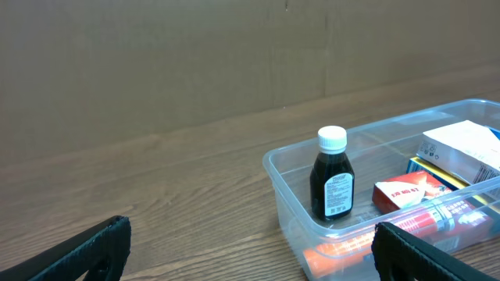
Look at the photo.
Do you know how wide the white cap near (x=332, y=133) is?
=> 2.8 centimetres
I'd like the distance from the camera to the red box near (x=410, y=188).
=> 29.8 centimetres
